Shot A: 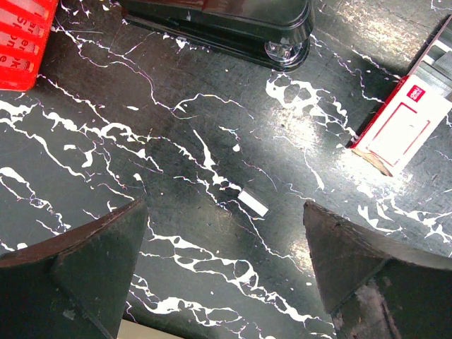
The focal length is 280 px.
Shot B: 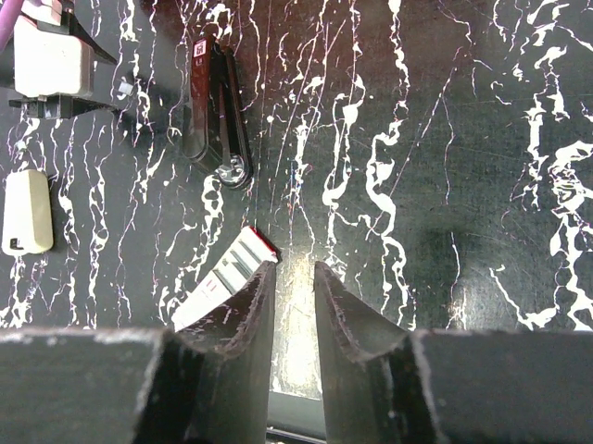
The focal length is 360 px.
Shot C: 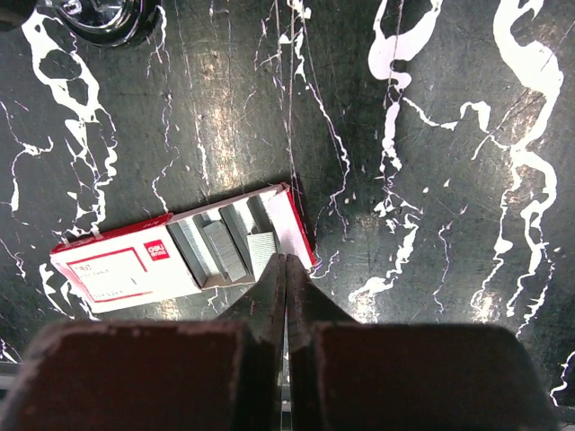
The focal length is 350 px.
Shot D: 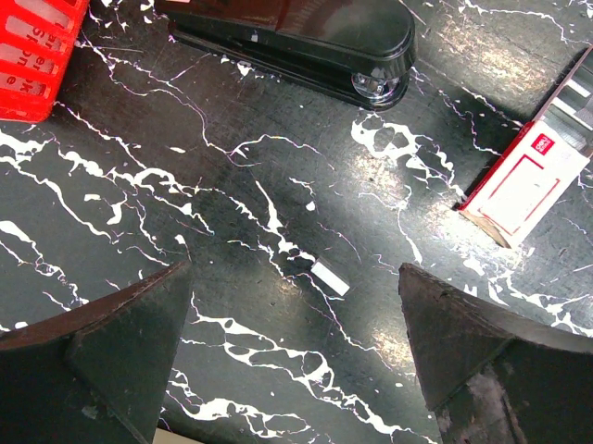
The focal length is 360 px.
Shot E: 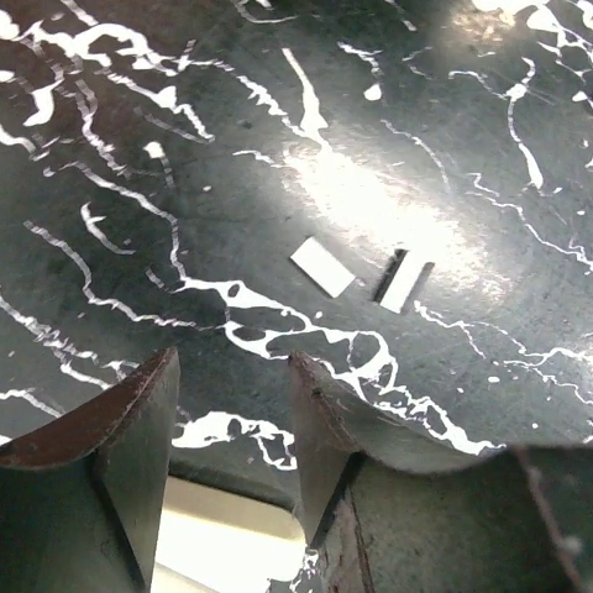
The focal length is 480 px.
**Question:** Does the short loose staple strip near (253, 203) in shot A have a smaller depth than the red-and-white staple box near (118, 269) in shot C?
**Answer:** no

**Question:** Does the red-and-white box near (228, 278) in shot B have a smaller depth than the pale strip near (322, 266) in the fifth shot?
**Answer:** no

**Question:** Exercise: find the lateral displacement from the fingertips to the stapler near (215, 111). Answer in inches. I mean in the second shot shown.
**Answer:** 3 inches to the left

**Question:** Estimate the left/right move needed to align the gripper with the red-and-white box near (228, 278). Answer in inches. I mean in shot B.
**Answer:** 3 inches to the left

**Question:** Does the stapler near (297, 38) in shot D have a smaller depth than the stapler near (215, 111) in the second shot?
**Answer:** yes

